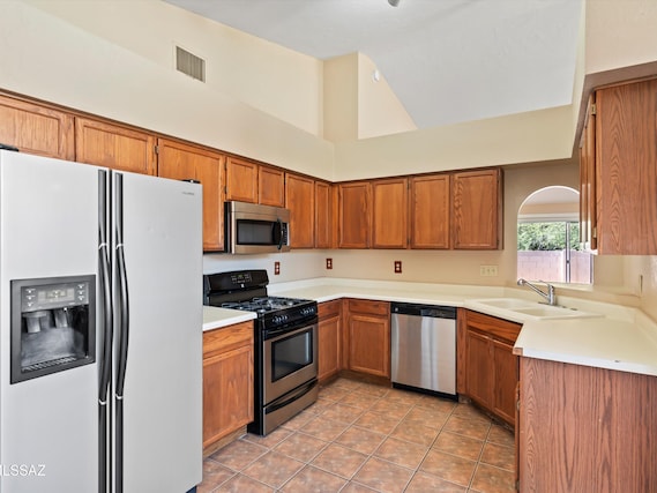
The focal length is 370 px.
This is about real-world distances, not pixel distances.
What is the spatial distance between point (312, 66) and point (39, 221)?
3.81m

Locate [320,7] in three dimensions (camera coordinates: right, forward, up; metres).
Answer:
(-0.07, 3.16, 2.02)

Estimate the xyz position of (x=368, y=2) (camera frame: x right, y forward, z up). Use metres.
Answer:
(0.33, 3.11, 2.01)

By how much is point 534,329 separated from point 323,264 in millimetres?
2734

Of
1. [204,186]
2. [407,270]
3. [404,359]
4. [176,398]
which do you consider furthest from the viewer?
[407,270]

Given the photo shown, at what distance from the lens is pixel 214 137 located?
277 centimetres

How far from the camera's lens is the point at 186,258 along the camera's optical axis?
1.98 meters

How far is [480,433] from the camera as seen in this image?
2813 millimetres

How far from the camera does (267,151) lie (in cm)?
330

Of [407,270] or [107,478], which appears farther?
[407,270]

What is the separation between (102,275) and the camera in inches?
62.0

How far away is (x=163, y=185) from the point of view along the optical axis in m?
1.85

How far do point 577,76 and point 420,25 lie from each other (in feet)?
5.65

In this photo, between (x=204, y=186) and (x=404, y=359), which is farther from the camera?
(x=404, y=359)

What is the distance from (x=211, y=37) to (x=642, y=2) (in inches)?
116

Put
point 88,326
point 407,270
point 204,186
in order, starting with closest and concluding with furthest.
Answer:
point 88,326 → point 204,186 → point 407,270

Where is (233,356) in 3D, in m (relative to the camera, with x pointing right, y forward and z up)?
(-0.64, 2.50, -0.74)

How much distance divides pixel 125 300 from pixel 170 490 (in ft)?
3.37

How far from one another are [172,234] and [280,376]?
58.2 inches

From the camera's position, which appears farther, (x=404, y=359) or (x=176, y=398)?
(x=404, y=359)

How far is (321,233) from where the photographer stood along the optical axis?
4.12 meters

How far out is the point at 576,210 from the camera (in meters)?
6.11

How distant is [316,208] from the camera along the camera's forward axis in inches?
160
